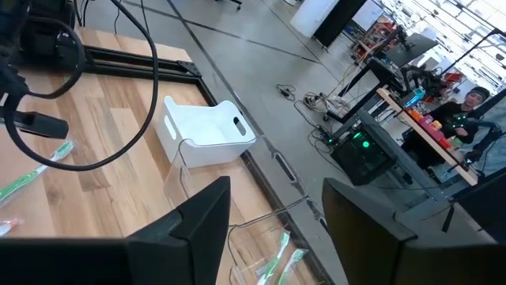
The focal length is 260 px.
- camera depth of the green-accented toothbrush seen at (21,183): 35.4 centimetres
- the green-accented toothbrush seen at (21,183) L/R: left
